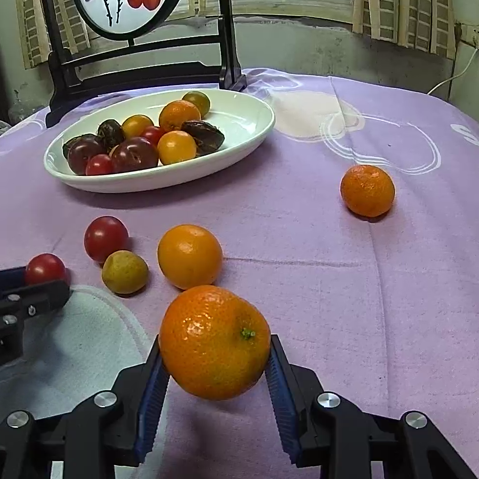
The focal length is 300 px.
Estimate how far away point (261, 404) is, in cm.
13.1
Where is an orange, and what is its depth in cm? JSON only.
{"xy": [215, 338], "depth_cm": 9.4}
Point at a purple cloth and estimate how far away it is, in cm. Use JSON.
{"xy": [454, 308], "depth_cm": 14.7}
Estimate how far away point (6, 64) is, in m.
1.01
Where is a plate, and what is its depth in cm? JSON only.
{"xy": [245, 118], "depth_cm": 32.6}
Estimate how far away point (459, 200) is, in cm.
21.2
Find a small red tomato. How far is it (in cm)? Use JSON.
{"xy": [106, 235], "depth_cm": 18.5}
